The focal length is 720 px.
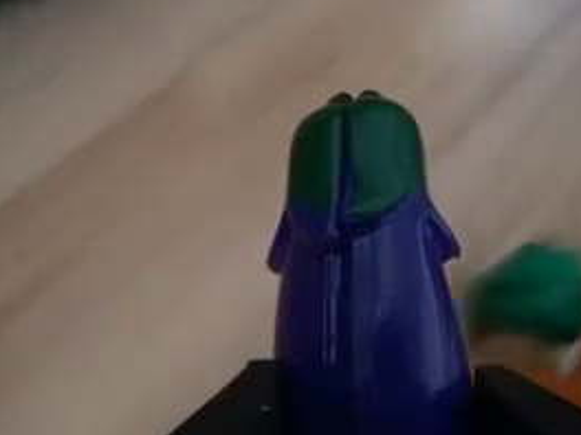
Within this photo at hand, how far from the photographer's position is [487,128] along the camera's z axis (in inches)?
13.11

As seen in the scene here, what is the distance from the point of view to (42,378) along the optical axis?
185 millimetres

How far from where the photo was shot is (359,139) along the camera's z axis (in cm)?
9.9

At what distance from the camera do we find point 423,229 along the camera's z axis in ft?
0.33

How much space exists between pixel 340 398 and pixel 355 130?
0.121 ft

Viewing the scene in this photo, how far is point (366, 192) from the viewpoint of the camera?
98mm

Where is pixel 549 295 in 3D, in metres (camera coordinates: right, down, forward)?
(0.103, 0.031, 0.277)

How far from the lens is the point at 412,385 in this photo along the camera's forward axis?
94 millimetres

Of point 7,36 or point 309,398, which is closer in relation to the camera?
point 309,398

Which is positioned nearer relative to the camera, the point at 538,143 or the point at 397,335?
the point at 397,335

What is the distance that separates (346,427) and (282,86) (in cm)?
17.4

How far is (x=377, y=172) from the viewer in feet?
0.32

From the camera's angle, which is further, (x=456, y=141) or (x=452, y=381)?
(x=456, y=141)

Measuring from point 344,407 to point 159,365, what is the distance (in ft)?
0.41

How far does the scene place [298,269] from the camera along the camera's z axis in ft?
0.33

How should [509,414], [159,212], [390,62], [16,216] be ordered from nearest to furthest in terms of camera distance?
[509,414] < [16,216] < [159,212] < [390,62]

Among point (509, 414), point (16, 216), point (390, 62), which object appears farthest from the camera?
point (390, 62)

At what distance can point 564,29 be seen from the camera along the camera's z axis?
0.39m

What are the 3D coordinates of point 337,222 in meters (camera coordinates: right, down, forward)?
(0.007, 0.001, 0.097)

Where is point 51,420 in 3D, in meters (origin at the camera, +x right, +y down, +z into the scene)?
(-0.062, 0.053, 0.184)

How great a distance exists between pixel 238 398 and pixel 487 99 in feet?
0.91

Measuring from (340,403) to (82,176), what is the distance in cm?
12.8

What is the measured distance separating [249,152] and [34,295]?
3.38 inches
